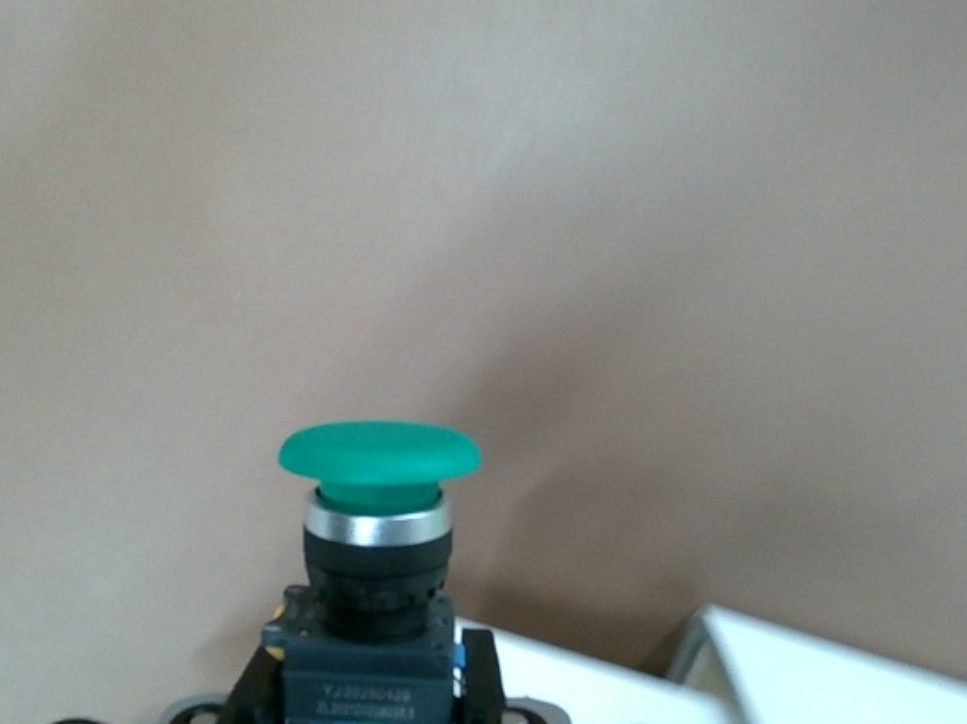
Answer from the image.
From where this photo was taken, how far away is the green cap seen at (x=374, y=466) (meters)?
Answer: ~0.132 m
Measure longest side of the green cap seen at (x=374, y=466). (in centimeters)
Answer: ~3.9 cm
